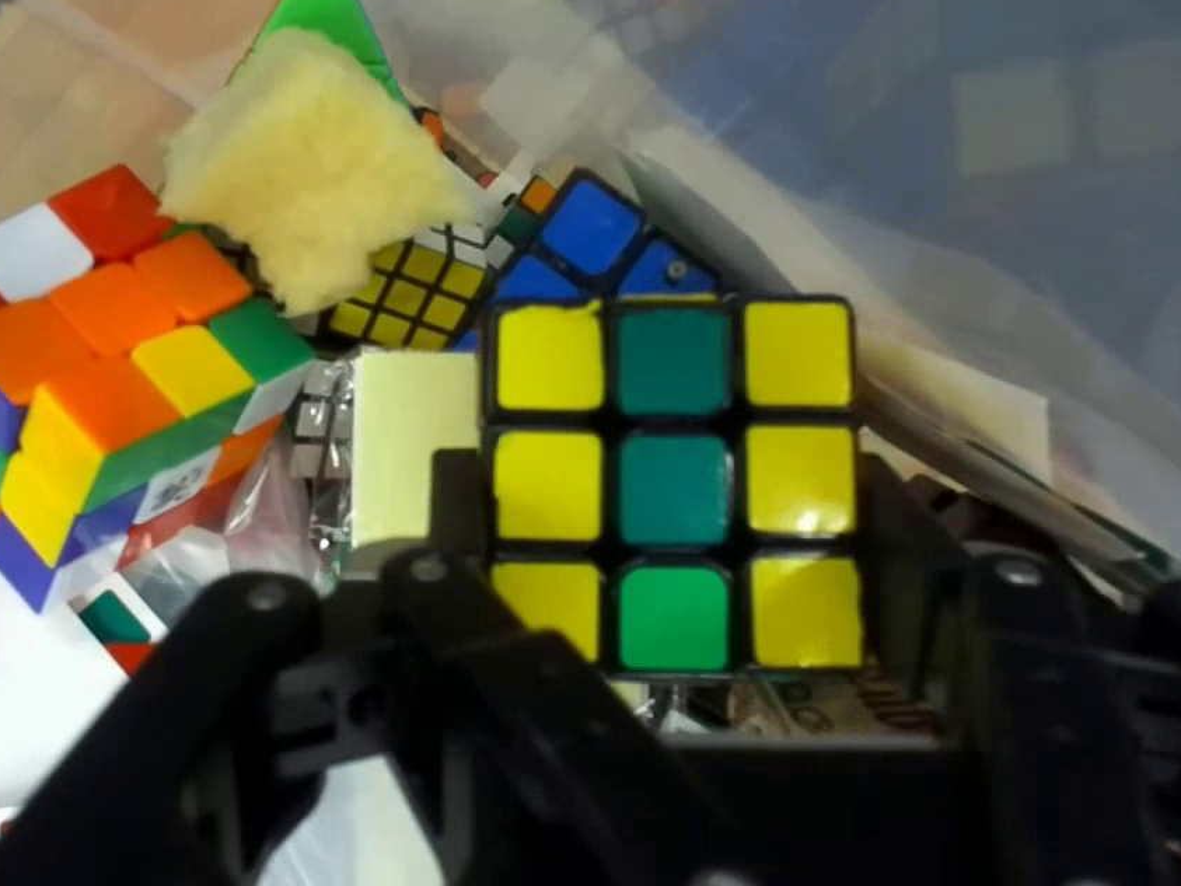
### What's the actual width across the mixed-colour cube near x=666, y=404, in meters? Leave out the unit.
0.053

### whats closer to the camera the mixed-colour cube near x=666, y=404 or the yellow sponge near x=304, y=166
mixed-colour cube

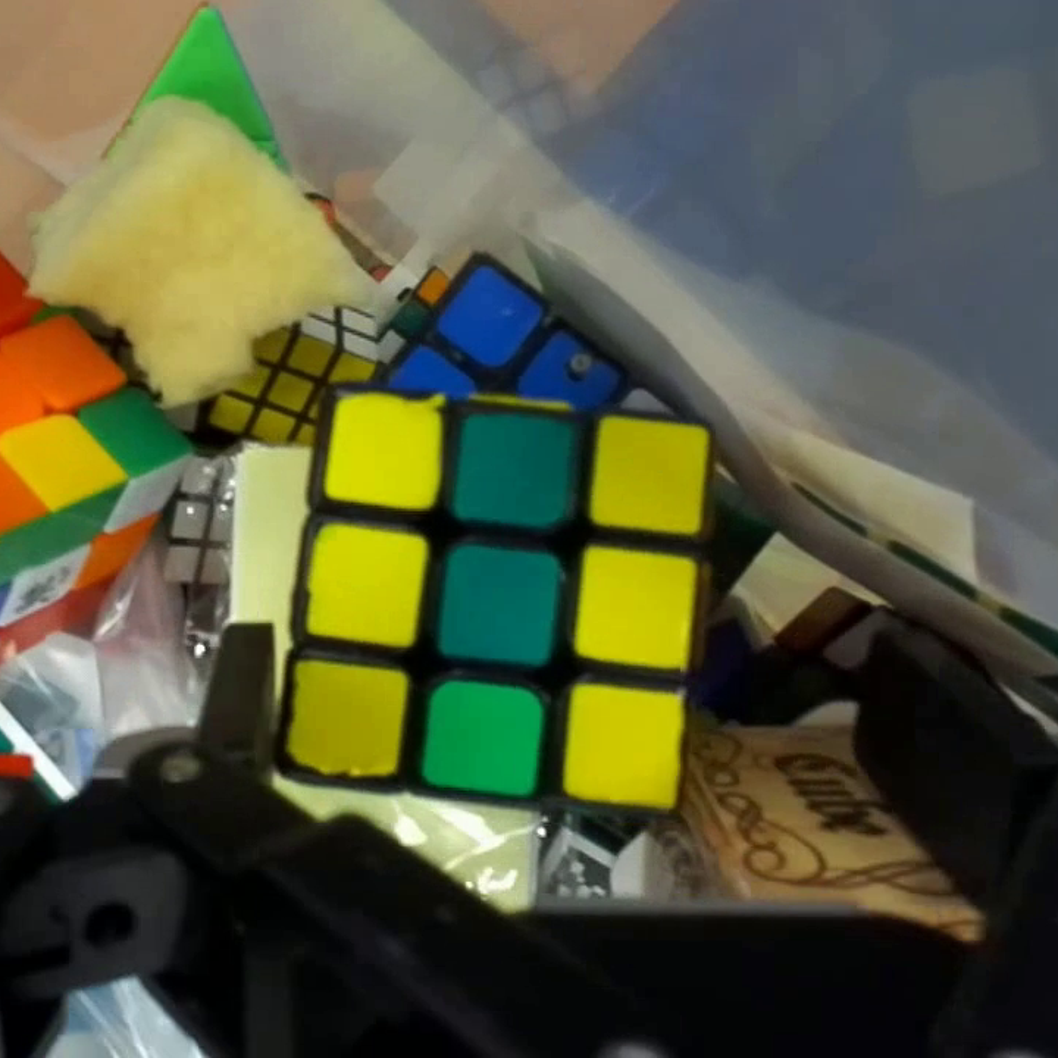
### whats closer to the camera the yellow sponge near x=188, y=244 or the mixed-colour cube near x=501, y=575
mixed-colour cube

